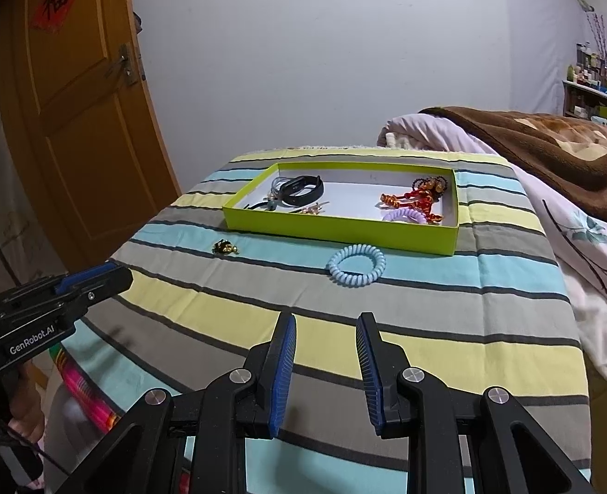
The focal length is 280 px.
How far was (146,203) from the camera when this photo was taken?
1141 millimetres

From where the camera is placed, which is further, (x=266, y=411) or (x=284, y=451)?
(x=284, y=451)

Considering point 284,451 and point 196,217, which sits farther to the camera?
point 196,217

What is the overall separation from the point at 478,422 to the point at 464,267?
8.31 inches

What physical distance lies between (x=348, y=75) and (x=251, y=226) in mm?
1246

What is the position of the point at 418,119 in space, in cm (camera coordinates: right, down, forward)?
(31.4, -35.8, 68.9)

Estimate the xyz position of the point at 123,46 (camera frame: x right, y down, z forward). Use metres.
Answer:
(-0.705, -0.755, 0.712)

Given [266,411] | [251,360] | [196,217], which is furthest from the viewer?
[196,217]

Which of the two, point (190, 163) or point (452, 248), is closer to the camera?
point (452, 248)

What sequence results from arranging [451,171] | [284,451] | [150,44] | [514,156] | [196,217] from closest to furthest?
[284,451]
[451,171]
[196,217]
[514,156]
[150,44]

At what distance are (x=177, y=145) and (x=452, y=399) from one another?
1.58 meters

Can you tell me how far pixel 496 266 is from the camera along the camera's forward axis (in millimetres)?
226

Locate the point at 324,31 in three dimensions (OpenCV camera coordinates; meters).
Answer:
(0.079, -1.040, 1.083)

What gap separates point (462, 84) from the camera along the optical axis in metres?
1.26

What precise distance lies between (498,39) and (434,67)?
560 mm

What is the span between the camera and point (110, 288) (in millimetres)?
164

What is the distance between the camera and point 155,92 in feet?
3.79

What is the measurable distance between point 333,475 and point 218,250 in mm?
267

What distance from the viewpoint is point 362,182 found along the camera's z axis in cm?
41.0

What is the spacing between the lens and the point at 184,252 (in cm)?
34.8

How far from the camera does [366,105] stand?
4.358ft

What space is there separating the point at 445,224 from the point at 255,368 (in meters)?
0.28

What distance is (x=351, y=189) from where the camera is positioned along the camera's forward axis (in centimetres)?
40.0
